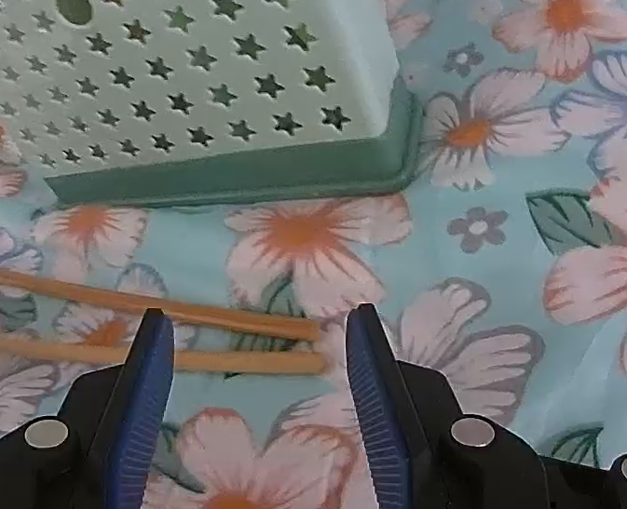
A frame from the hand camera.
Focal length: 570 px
**From the camera's point of view, is the spot at (554, 77) or the spot at (88, 457) farther away?
A) the spot at (554, 77)
B) the spot at (88, 457)**
A) the spot at (554, 77)

**is the spot at (508, 140) closer than 37 centimetres to the camera
A) Yes
B) No**
A) Yes

**How much distance separates the camera from the spot at (164, 44)?
A) 17.8 centimetres
B) 8.2 centimetres**
A) 17.8 centimetres

